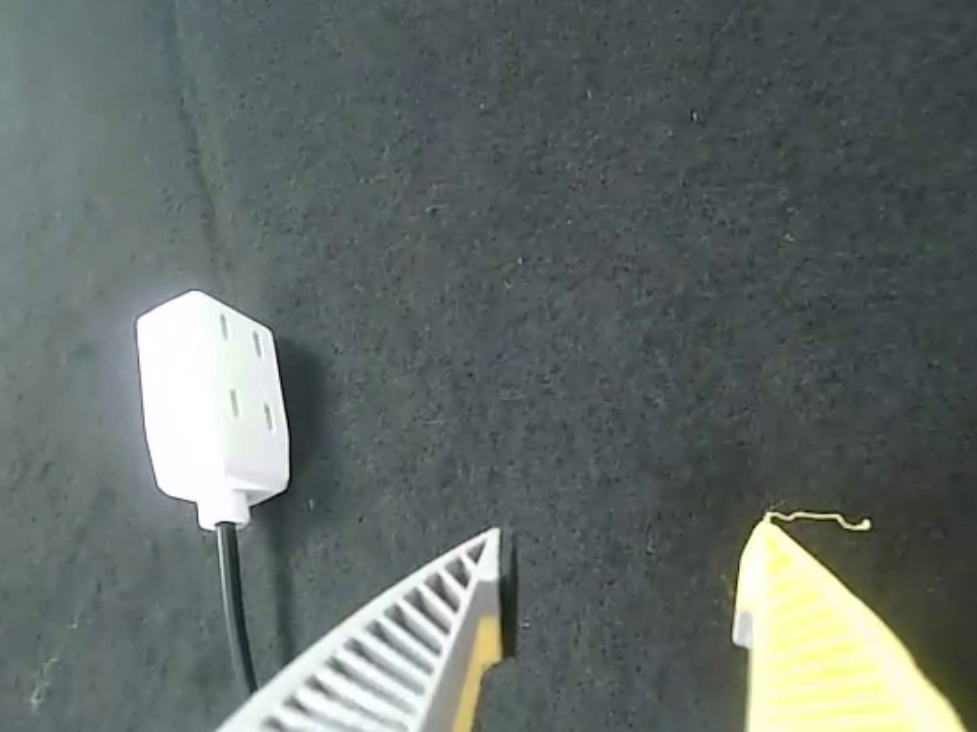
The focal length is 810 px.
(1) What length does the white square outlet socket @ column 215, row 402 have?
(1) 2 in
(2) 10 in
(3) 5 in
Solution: 1
